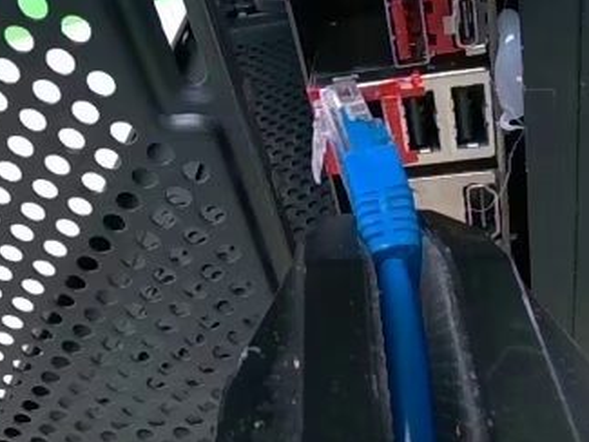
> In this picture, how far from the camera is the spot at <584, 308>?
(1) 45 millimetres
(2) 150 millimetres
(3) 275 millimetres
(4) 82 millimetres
(2) 150 millimetres
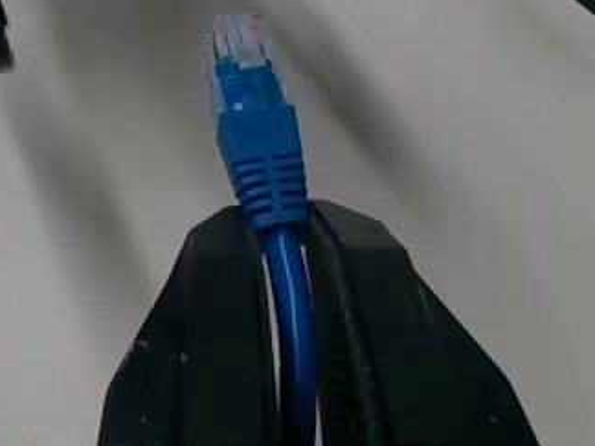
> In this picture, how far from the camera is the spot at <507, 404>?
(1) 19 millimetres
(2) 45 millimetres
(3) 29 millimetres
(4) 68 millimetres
(4) 68 millimetres
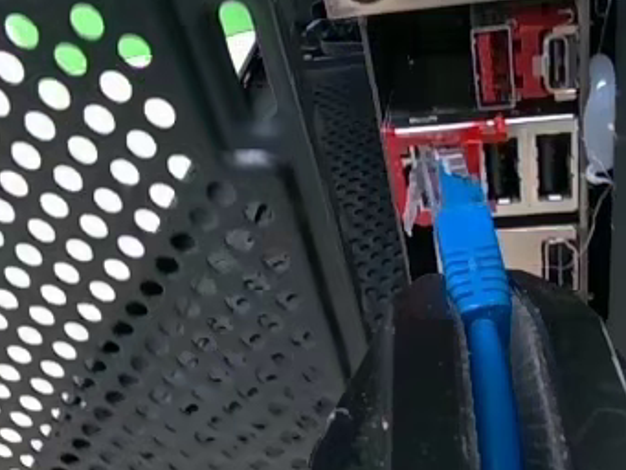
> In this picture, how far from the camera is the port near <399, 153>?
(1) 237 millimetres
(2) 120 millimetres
(2) 120 millimetres
